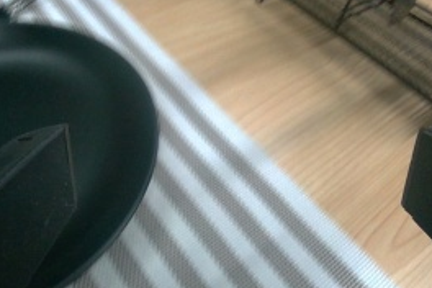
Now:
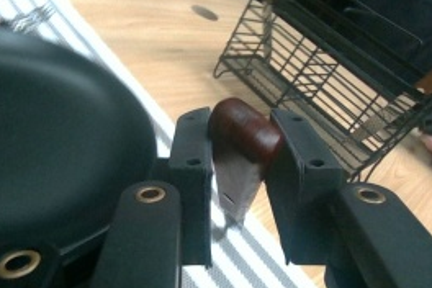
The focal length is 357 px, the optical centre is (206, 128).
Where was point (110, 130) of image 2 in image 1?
[110, 117]
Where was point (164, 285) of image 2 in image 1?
on the gripper
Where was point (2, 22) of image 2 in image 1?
[1, 9]
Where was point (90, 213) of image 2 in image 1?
[80, 237]
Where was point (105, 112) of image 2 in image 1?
[104, 95]
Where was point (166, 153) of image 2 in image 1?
[187, 127]
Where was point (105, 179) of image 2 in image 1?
[103, 185]
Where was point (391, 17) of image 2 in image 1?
out of view
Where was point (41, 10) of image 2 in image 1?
out of view
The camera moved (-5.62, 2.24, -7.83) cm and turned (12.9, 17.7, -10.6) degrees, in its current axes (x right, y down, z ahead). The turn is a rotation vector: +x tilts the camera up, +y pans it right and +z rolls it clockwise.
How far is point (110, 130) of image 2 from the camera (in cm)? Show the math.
In image 1: (110, 117)
Lens distortion: small
Without the rotation = (110, 117) rotated by (-12.9, -17.7, 10.6) degrees = (-29, 171)
Parallax in x = -29 - 110 = -139 px
Pixels from centre = -29 - 206 = -235 px
Depth = (focal length * move right - pixels from centre * move ahead) / parallax = (357 * (-5.62) - (-235) * (-7.83)) / (-139) = (-2006.34 - 1840.05) / (-139) = -3846.39 / (-139) = 27.7 cm
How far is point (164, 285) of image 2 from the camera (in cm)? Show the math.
In image 1: it moves with the camera, so can't triangulate
Estimated depth ≈ 5.0 cm
